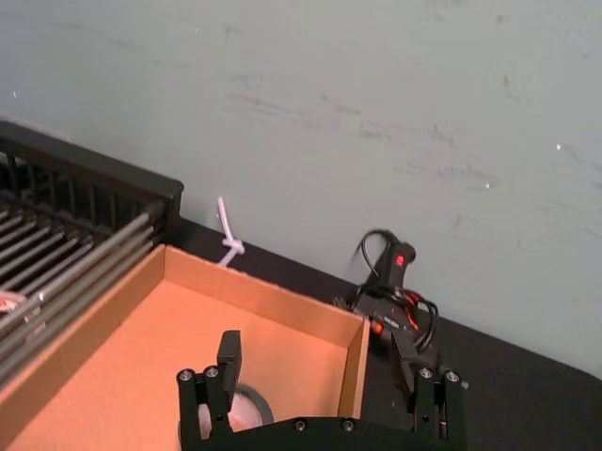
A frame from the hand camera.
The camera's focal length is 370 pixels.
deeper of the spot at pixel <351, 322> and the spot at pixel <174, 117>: spot at pixel <174, 117>
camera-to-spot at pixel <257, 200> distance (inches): 16.4
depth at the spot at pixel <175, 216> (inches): 13.3
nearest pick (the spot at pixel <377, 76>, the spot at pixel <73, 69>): spot at pixel <377, 76>
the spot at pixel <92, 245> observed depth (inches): 14.0
